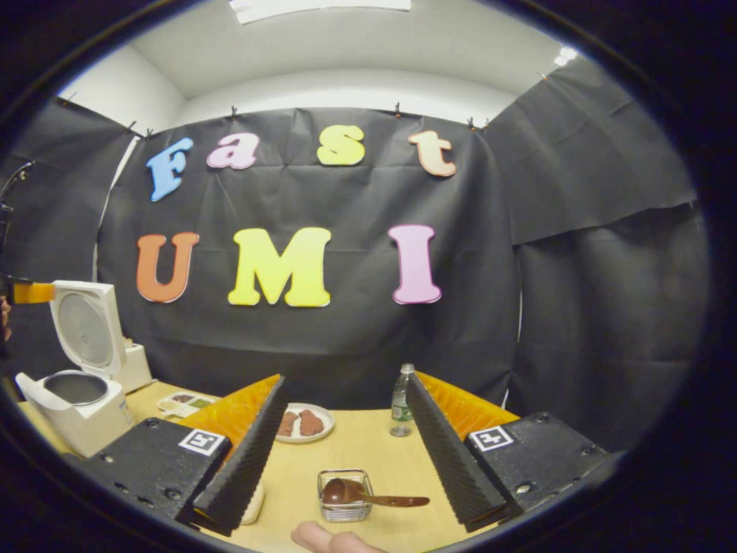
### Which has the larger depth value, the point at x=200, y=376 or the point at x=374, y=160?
The point at x=374, y=160.

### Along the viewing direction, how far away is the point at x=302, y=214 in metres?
0.826m.

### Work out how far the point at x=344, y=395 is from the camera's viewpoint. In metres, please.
0.746m.

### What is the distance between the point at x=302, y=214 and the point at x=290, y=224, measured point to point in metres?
0.060m.

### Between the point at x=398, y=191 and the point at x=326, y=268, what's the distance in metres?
0.417m.

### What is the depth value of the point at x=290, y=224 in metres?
0.813m.

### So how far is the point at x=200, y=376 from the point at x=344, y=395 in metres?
0.530m.

